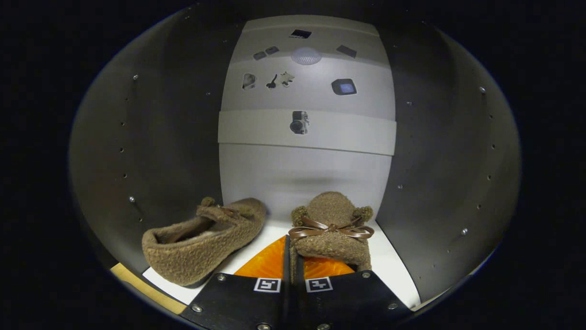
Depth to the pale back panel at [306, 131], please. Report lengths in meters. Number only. 0.261
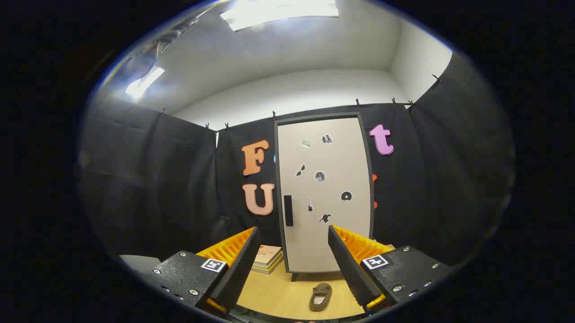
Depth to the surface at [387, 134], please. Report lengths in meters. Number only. 0.992
